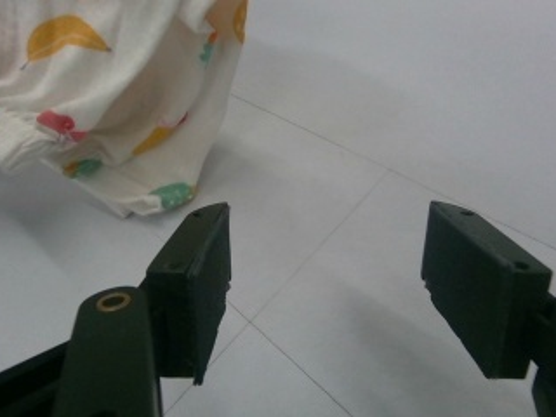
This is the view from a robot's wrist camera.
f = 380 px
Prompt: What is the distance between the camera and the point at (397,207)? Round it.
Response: About 16cm from the camera.

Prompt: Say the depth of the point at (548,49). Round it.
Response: 20cm, roughly.

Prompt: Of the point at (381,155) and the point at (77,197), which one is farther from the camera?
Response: The point at (77,197) lies farther out.

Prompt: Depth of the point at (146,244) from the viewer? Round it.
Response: I'd say 18cm.

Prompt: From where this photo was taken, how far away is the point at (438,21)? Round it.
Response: The camera is 24cm from the point at (438,21).

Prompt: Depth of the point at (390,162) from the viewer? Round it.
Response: Estimated at 18cm.

